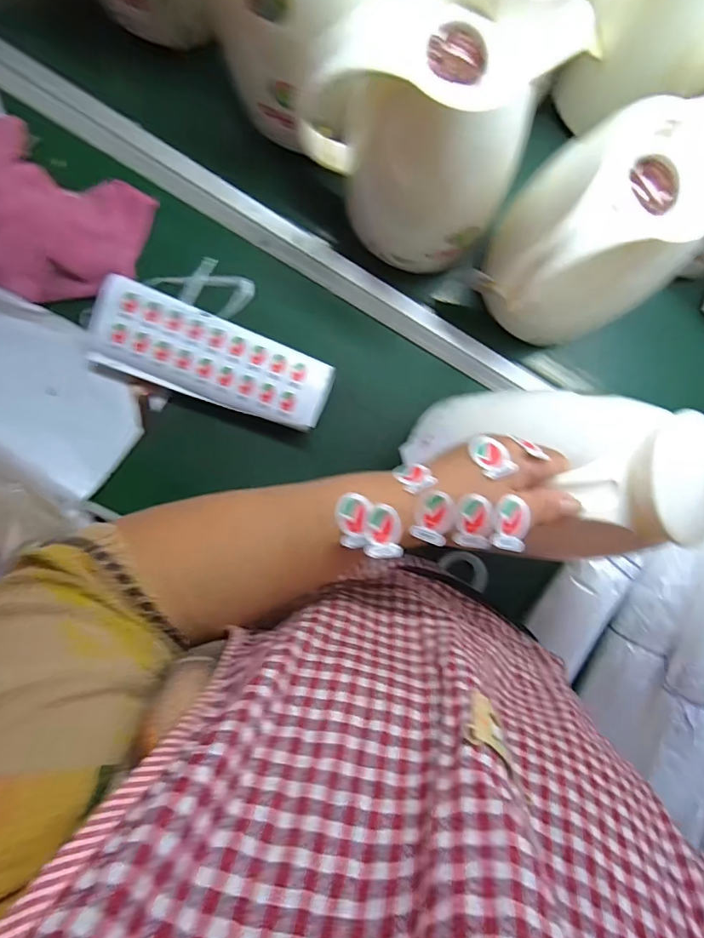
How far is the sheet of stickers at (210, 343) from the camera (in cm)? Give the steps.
Edges: (91, 313), (328, 397)
Physical span ≈ 26.3 cm
Span in the image = √((328 - 91)² + (397 - 313)²) = 251 px
Focal length ≈ 480 px
Depth = focal length × physical span / span in the image = 480 × 26.3 / 251 = 50.3 cm
